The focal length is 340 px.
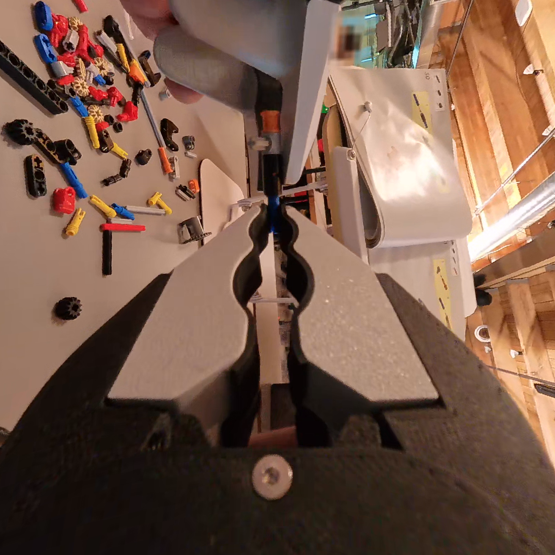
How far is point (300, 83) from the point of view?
11.7 cm

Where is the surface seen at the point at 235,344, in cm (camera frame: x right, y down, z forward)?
(-0.9, 1.4, 7.6)

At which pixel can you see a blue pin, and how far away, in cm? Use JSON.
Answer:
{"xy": [273, 216], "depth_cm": 13.0}

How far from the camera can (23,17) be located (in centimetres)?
17.8

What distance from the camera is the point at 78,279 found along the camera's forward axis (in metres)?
0.212

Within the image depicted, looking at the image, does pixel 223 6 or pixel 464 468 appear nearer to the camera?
pixel 464 468

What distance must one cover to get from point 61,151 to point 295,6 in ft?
0.534

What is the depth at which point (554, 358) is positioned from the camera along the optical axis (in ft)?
15.945

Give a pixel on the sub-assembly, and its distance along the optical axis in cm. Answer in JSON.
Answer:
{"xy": [270, 142], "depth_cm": 13.4}

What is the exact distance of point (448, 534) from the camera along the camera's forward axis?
48 millimetres

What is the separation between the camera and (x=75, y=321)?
0.680 ft

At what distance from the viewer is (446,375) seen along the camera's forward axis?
2.81 inches

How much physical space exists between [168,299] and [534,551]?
0.252 feet

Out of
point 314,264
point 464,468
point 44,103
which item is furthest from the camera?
point 44,103

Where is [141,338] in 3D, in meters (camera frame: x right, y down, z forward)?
(-0.030, 0.013, 0.077)

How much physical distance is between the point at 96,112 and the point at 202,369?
0.236 metres

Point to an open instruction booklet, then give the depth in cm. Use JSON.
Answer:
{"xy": [410, 160], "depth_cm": 42.3}

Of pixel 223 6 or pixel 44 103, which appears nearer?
pixel 223 6

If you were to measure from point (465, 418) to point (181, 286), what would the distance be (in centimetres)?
6.8

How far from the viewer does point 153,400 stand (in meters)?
0.066
